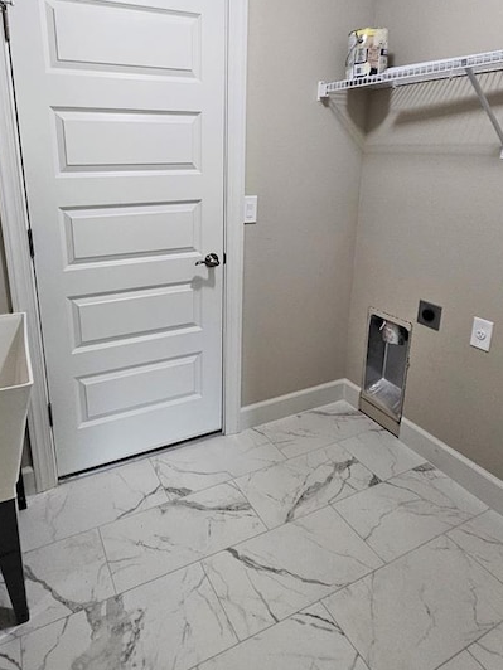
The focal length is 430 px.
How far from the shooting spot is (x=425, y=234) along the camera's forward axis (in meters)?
1.98

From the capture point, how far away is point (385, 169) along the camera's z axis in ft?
6.82

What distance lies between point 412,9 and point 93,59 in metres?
1.40

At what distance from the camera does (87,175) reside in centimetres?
153

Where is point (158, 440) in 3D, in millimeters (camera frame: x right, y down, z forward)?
(-469, 490, 2155)

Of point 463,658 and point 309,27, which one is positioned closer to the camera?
point 463,658

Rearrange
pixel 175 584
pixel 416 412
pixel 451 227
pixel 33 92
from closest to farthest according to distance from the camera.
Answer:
pixel 33 92, pixel 175 584, pixel 451 227, pixel 416 412

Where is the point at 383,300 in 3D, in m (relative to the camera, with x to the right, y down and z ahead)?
(0.67, -0.20, 2.28)

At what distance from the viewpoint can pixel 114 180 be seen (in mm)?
1579

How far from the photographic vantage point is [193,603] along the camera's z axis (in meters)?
1.54

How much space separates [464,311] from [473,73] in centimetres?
93

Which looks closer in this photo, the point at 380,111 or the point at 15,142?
the point at 15,142

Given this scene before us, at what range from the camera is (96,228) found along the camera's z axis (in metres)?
1.62

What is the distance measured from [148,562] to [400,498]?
108 centimetres

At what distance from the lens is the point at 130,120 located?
1524 mm

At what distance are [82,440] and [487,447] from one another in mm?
1726

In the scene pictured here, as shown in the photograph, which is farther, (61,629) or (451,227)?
(451,227)

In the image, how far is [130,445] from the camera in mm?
2080

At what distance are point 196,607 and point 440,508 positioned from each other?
1081mm

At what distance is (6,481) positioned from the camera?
1.22m

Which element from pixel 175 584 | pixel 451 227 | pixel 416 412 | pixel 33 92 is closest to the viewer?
pixel 33 92

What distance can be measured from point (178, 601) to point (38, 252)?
1310 millimetres

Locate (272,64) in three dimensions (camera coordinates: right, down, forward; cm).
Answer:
(9, -120, 174)
